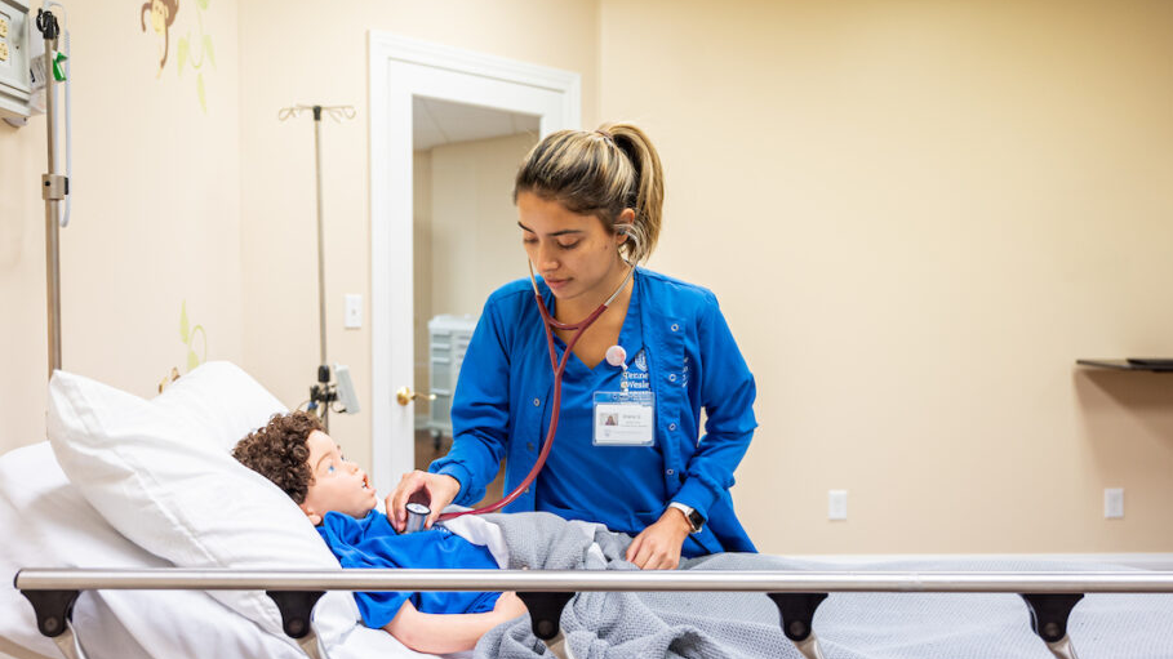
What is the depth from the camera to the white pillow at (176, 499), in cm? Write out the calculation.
Edge pixels: (60, 371), (306, 569)
Physical span across the line of sight ≈ 34.1 cm
Span in the image = √((306 − 60)² + (569 − 371)²) = 316 px
Focal length ≈ 820 px
Depth = focal length × physical span ÷ span in the image = 820 × 34.1 ÷ 316 = 88.5 cm
